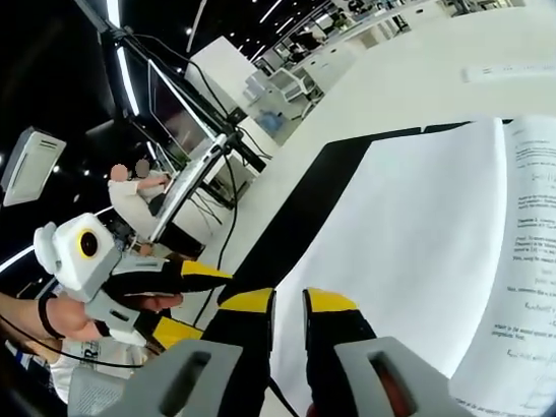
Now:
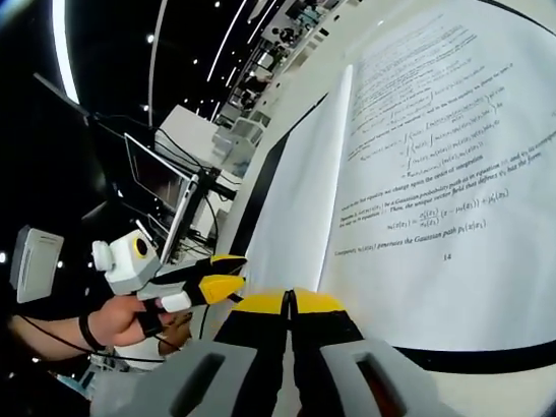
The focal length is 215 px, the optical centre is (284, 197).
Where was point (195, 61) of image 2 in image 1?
[254, 0]
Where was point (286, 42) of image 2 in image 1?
[351, 11]
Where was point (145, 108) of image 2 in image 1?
[188, 31]
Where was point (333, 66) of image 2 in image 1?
[446, 84]
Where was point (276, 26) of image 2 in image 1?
out of view
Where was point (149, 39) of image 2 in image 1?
out of view
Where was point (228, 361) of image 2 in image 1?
on the gripper
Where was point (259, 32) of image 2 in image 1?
out of view
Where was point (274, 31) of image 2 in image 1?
out of view
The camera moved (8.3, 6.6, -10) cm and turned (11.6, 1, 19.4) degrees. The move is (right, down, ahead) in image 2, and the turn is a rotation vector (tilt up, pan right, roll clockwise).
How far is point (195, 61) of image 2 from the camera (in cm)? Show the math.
Same point in image 1: (254, 0)
Lens distortion: too large to triangulate
Depth ≈ 381.1 cm
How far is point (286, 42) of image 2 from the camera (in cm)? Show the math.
Same point in image 1: (351, 11)
Lens distortion: too large to triangulate
Depth ≈ 432.4 cm
